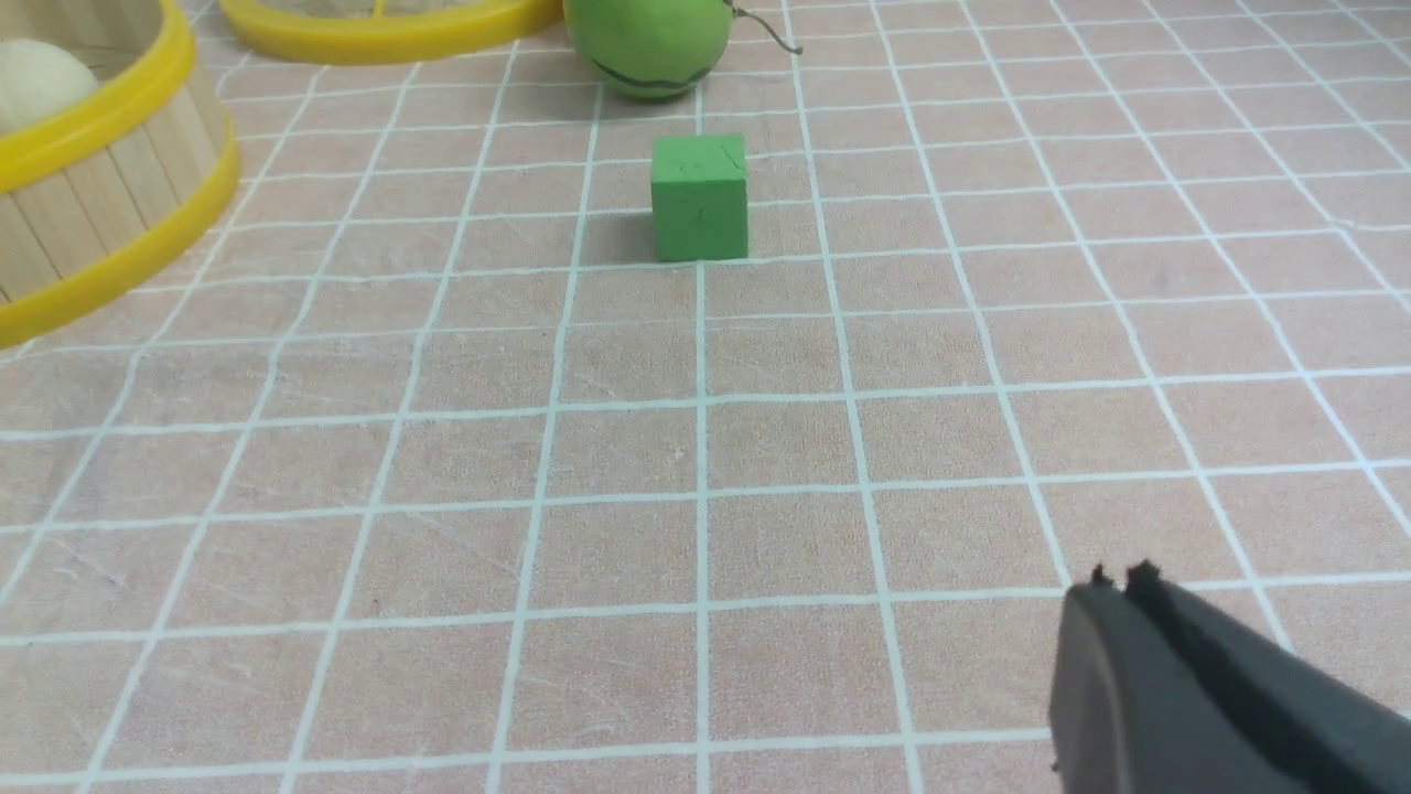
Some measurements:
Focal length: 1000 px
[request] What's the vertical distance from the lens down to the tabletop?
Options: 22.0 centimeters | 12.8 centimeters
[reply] 22.0 centimeters
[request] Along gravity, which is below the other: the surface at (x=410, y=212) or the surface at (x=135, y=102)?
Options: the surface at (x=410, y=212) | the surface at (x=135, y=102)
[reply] the surface at (x=410, y=212)
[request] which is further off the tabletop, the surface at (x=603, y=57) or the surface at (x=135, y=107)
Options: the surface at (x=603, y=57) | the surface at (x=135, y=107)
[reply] the surface at (x=135, y=107)
